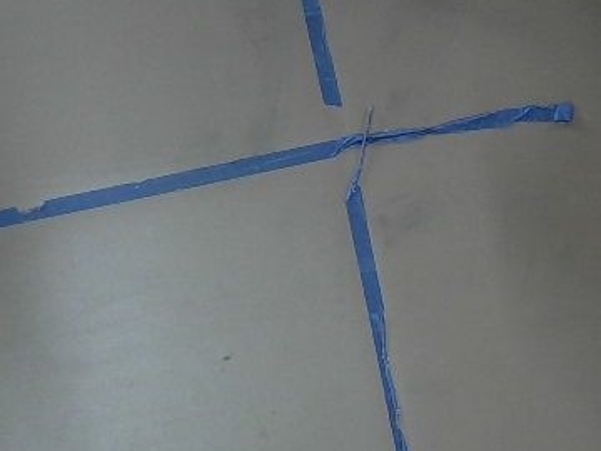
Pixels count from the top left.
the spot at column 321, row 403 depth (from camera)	48cm
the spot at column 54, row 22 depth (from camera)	45cm
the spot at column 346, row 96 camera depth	44cm
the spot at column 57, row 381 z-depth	48cm
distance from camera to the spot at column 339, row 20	44cm
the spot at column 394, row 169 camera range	45cm
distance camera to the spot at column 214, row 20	44cm
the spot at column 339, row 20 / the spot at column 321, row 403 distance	23cm
